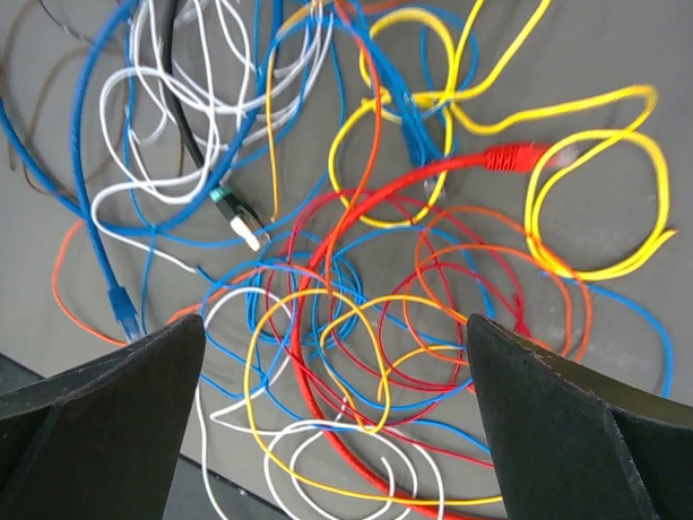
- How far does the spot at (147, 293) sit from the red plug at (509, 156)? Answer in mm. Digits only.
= 248
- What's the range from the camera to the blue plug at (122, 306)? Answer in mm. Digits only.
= 291
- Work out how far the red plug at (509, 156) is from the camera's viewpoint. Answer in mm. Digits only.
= 219
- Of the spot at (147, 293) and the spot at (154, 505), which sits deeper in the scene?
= spot at (147, 293)
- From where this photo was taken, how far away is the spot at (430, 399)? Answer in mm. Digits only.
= 239
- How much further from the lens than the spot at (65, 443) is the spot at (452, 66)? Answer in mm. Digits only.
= 147
